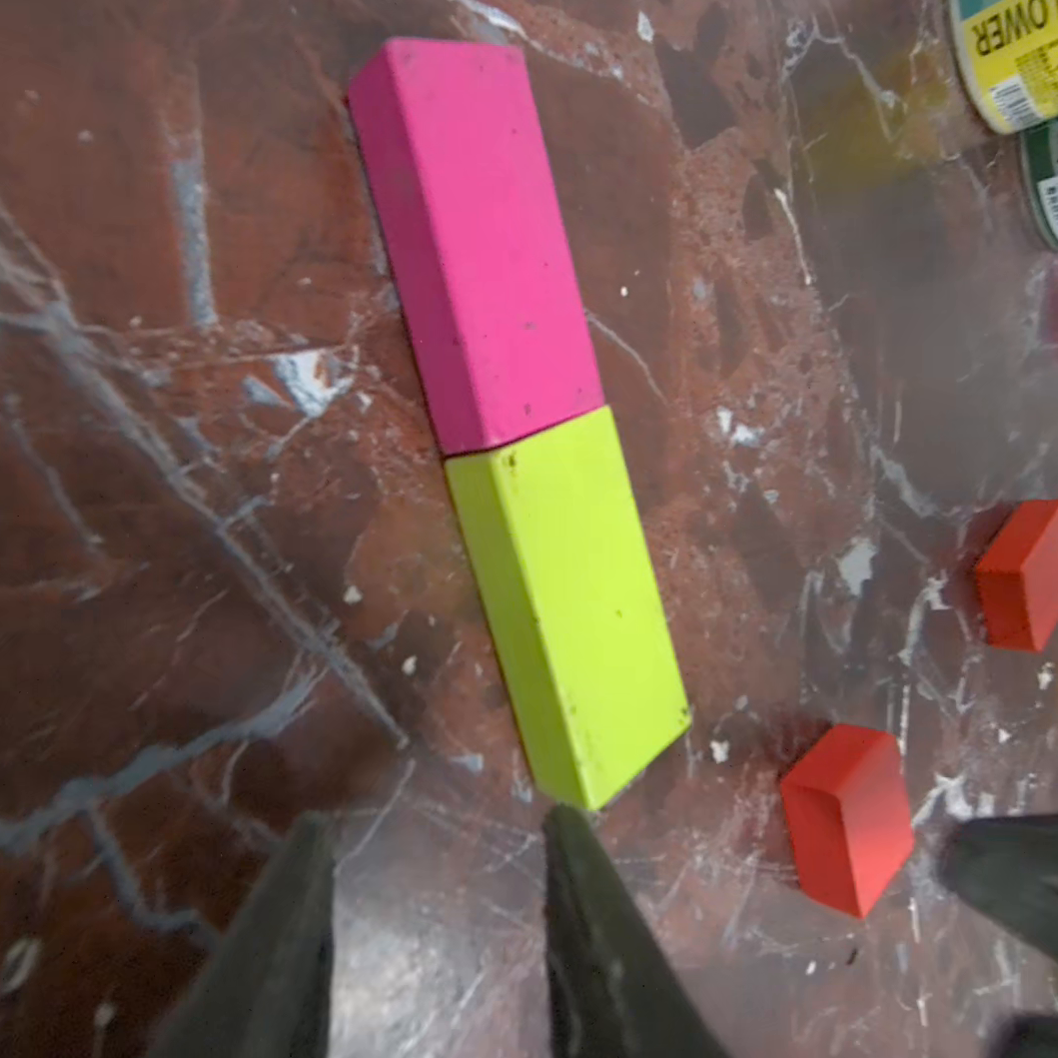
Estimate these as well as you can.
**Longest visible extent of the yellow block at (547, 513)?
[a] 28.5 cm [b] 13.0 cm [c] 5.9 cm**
c

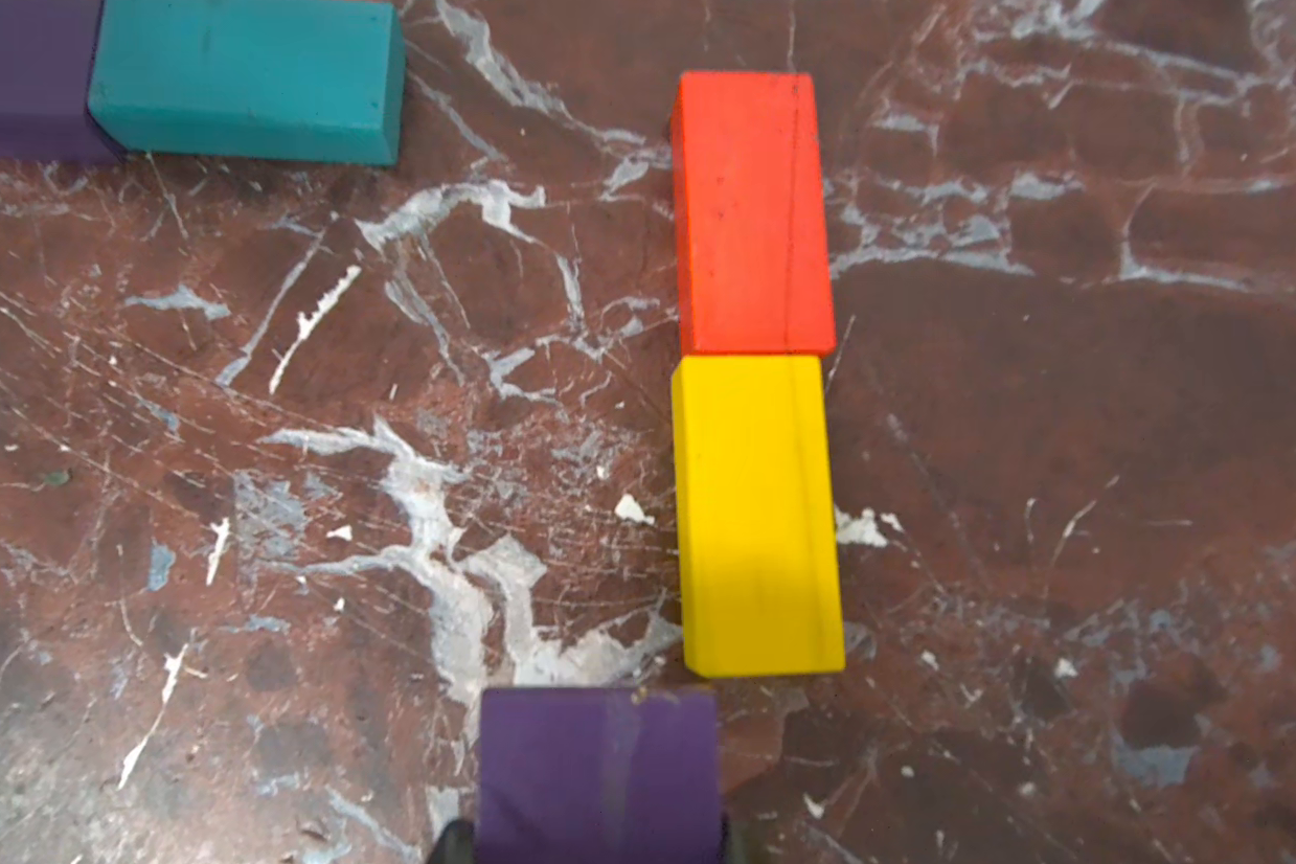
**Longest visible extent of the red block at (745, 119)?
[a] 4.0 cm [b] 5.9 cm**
b

